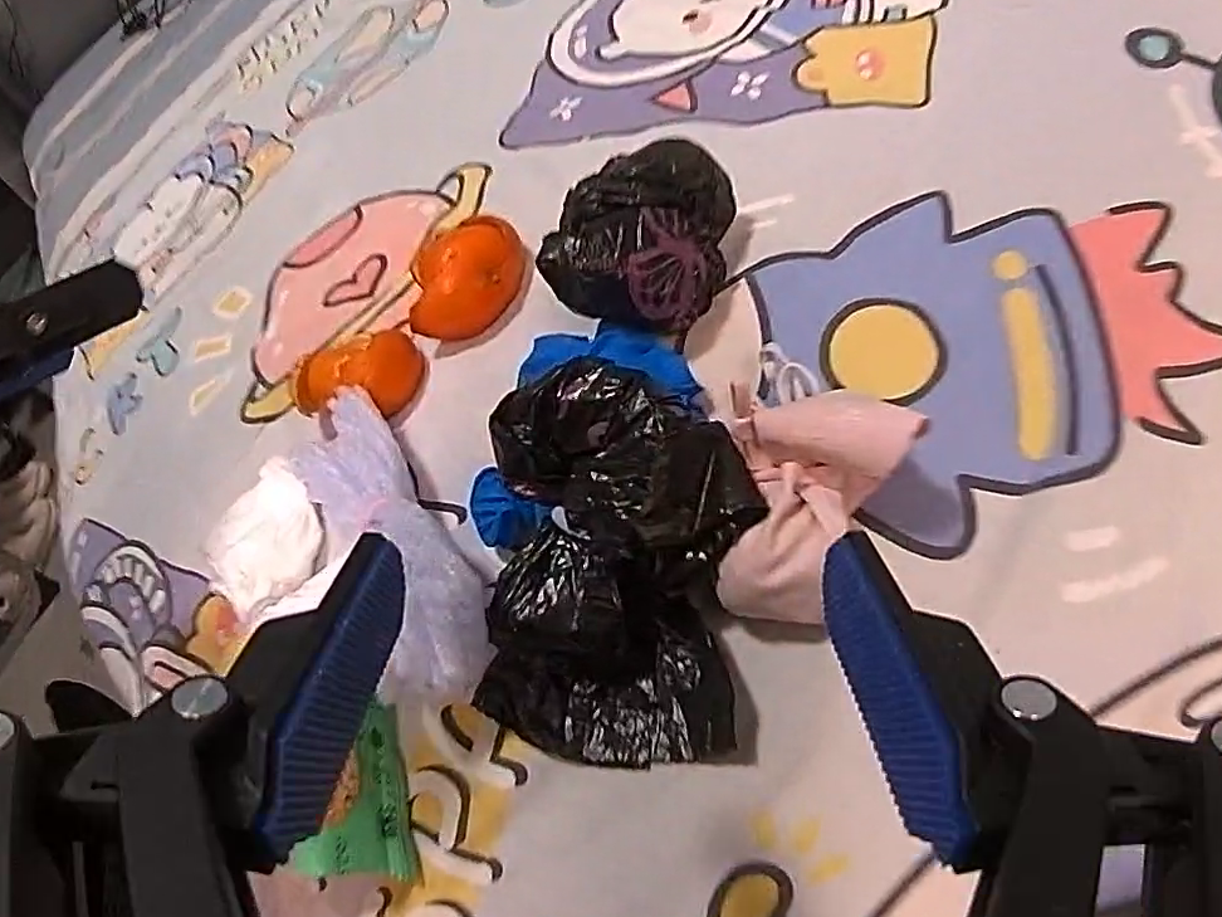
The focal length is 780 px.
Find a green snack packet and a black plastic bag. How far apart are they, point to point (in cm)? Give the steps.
Green snack packet: pixel (362, 834), depth ~ 20.0 cm
Black plastic bag: pixel (634, 255), depth ~ 27.3 cm
Offset in the image plane ~ 20.6 cm
Depth offset = 27.3 - 20.0 = 7.3 cm
Total distance = sqrt(offset in the image plane**2 + depth offset**2) = sqrt(20.6**2 + 7.3**2) = 21.9 cm
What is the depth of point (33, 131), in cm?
133.2
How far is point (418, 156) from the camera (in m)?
0.474
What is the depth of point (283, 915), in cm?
21.5
